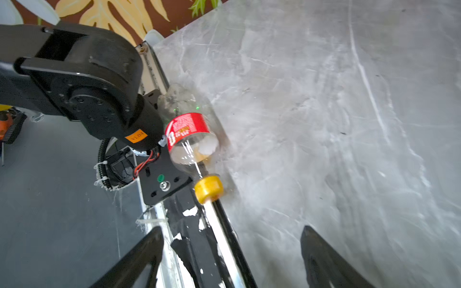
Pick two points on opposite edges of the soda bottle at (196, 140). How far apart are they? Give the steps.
Real size: about 5.8 cm
Opposite edges: (168, 150), (215, 135)
Size in pixels = sqrt((215 - 168)^2 + (150 - 135)^2) = 49 px
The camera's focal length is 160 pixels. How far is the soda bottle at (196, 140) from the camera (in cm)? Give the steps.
Depth = focal length * real size / size in pixels = 160 * 5.8 / 49 = 18.9 cm
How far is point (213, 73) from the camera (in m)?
0.307
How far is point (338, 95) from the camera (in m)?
0.224
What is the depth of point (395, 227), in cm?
15.0
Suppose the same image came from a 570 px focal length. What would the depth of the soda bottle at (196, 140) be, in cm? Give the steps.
Depth = focal length * real size / size in pixels = 570 * 5.8 / 49 = 67.5 cm
